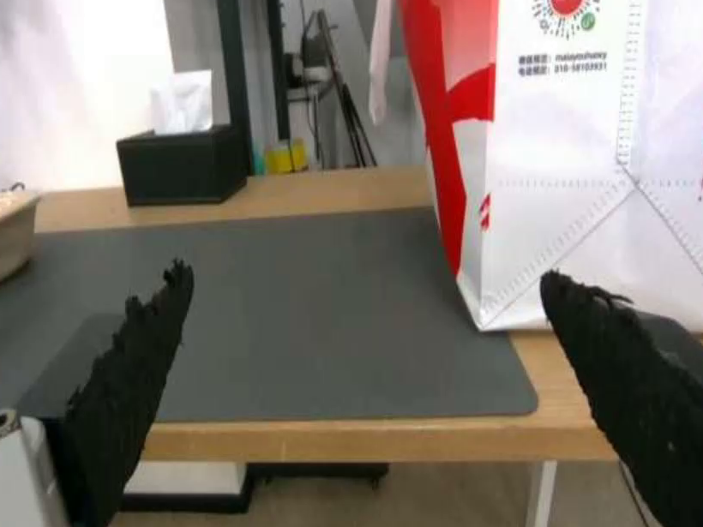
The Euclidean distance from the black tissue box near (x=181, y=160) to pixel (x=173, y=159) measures 1.5 cm.
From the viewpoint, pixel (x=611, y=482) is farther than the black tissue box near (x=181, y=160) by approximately 49.0 cm.
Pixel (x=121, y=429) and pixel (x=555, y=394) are 30.7 cm apart.
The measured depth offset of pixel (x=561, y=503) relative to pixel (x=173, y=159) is 44.5 cm.
